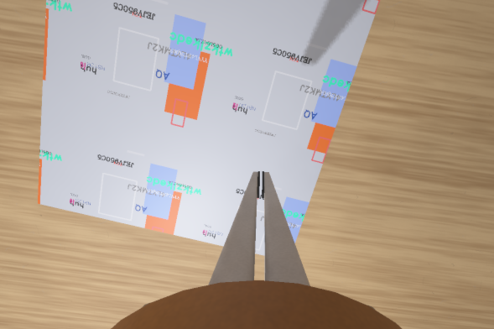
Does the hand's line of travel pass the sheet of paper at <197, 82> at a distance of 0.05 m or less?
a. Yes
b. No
b. No
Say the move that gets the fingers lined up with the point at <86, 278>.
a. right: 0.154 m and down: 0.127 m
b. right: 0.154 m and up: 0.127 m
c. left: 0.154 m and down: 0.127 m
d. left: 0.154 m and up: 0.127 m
c. left: 0.154 m and down: 0.127 m
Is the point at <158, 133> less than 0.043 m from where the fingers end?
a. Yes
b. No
b. No
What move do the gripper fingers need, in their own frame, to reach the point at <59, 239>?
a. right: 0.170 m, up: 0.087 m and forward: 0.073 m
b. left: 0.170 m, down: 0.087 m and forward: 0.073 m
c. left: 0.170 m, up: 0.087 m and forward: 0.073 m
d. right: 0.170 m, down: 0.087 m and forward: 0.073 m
b. left: 0.170 m, down: 0.087 m and forward: 0.073 m
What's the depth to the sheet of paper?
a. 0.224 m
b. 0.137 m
a. 0.224 m
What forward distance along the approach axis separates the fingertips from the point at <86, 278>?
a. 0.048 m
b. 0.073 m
b. 0.073 m
